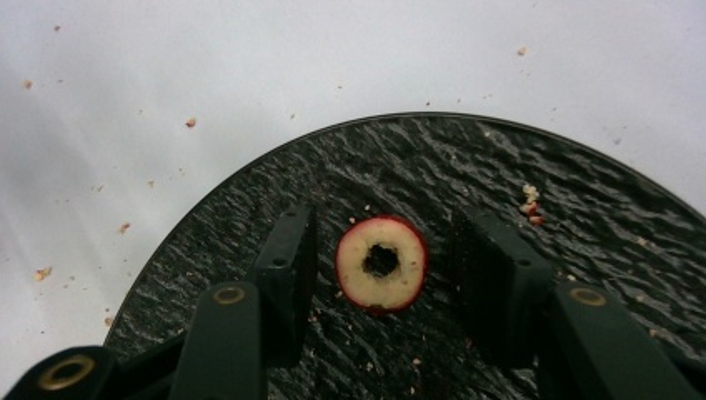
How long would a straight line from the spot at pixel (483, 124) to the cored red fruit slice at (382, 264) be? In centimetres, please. 5.6 centimetres
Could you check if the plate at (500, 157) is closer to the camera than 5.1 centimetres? no
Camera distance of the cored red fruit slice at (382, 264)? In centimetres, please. 11.0 centimetres
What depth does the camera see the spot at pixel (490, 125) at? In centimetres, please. 11.7 centimetres
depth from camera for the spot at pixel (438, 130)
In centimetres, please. 12.0 centimetres
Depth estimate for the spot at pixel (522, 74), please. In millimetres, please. 143 millimetres
